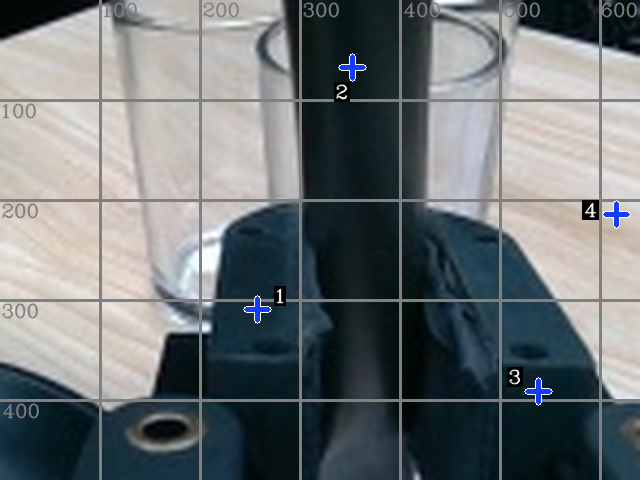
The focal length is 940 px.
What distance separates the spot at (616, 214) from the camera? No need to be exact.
15 inches.

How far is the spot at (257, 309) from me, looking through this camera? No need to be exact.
3 inches.

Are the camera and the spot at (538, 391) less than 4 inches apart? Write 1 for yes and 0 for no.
1

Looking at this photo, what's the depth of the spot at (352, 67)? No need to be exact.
3 inches.

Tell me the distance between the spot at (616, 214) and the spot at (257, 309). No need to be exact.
13 inches.

